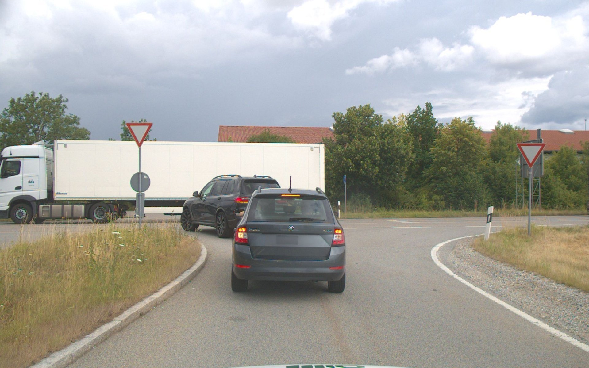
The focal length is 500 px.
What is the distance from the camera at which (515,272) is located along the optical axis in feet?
29.7

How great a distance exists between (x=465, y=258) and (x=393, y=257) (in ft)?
5.35

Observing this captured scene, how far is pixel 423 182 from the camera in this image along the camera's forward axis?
4298cm

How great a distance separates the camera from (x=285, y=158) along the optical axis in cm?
2628

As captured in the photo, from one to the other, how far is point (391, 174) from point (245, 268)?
1367 inches

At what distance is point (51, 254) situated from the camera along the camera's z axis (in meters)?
8.82

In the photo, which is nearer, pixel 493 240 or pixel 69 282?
pixel 69 282

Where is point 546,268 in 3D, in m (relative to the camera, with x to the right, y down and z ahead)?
(4.51, 1.52, 9.05)

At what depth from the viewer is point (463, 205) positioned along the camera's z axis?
38558mm

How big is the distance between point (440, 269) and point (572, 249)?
17.6ft

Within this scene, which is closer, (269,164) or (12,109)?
(269,164)

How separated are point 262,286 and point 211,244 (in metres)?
6.81

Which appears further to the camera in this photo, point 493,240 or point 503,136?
point 503,136

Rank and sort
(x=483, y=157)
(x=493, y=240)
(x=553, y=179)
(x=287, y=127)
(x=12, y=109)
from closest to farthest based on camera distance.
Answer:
(x=493, y=240), (x=12, y=109), (x=553, y=179), (x=483, y=157), (x=287, y=127)

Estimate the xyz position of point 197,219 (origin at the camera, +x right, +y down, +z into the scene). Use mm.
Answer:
(-3483, 1260, 16972)

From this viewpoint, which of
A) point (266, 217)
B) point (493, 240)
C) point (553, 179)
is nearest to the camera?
point (266, 217)

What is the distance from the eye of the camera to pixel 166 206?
25.8 meters

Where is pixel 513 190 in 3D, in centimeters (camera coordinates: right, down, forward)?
(1691, 70, 3922)

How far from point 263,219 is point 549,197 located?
130 feet

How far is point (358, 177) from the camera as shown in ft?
126

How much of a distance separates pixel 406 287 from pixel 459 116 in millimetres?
37594

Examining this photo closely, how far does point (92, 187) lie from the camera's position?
24.8 metres

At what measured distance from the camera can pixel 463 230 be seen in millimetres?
17301
